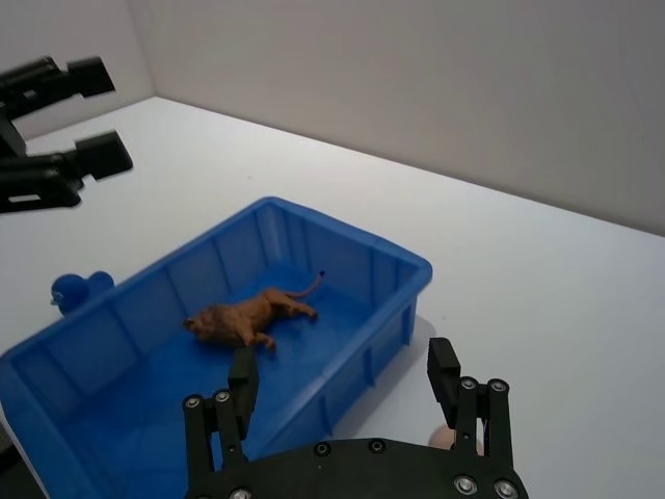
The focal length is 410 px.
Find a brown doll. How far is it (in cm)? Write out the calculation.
Position in the image: (250, 315)
Endpoints: (252, 298), (268, 347)
Apparent size = √((268 − 252)² + (347 − 298)²) = 52 px
Real size ≈ 4.2 cm
Distance from the camera = focal length × real size / apparent size = 410 × 4.2 / 52 = 33.1 cm
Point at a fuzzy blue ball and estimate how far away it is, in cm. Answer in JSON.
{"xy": [78, 288], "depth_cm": 35.8}
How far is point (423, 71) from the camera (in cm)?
47.9
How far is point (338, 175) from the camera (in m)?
0.549
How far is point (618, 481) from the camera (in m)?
0.238
